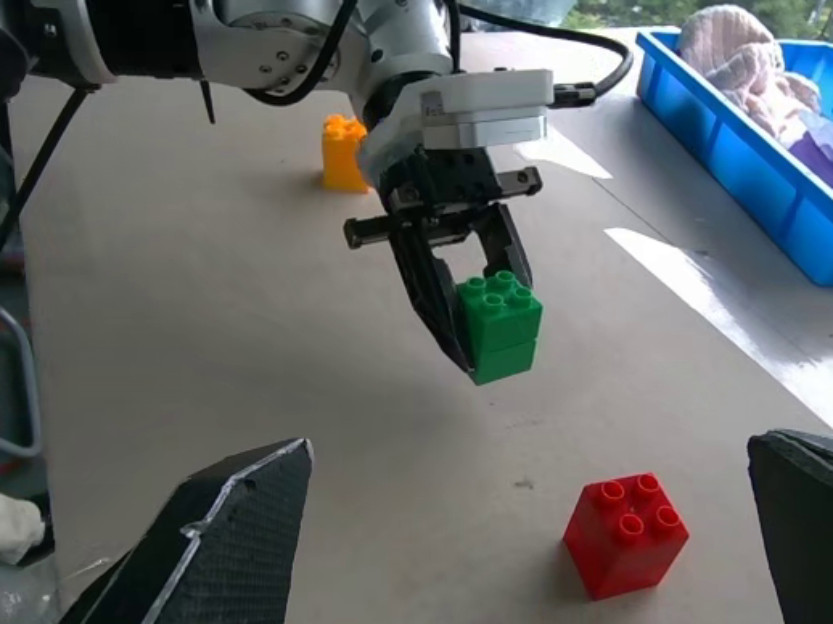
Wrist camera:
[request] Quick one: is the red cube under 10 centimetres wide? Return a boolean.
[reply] True
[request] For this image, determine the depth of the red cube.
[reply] 21.5 centimetres.
